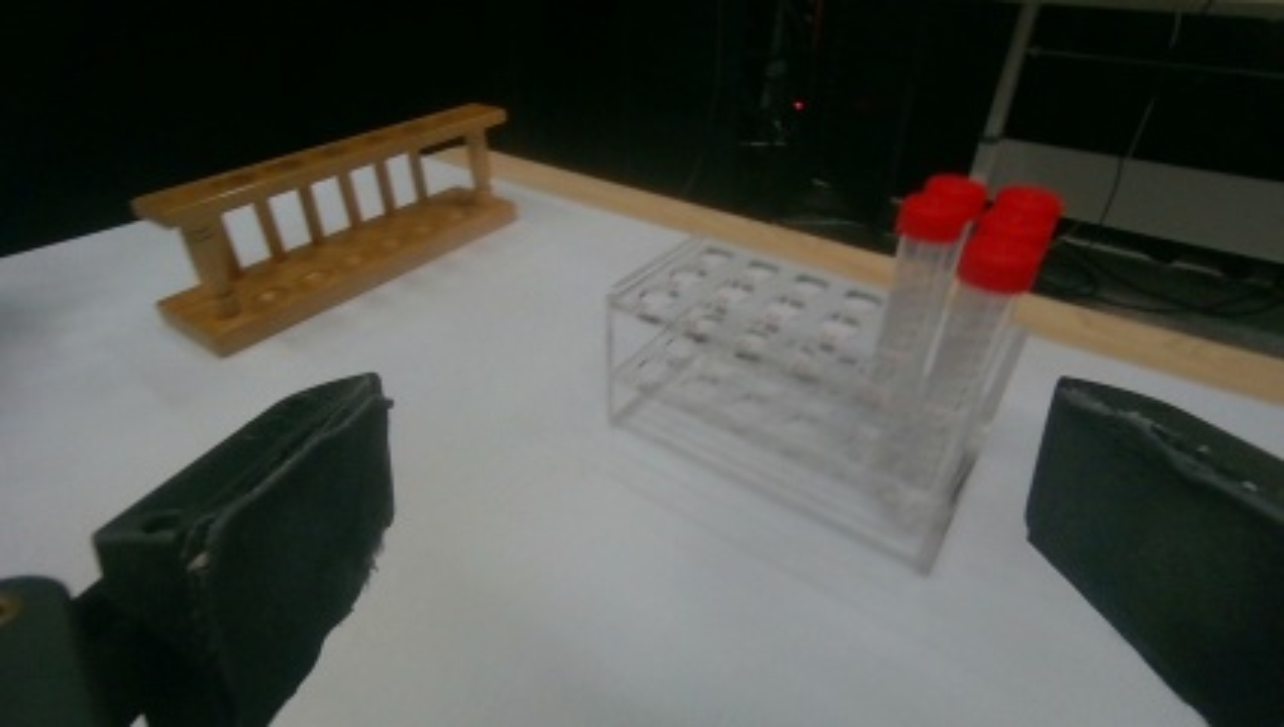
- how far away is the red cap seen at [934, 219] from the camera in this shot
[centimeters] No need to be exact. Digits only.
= 22
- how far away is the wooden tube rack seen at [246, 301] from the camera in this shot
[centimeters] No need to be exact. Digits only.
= 39
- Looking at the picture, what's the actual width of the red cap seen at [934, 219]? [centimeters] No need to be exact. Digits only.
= 2
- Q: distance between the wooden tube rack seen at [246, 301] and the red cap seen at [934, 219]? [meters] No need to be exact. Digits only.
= 0.37
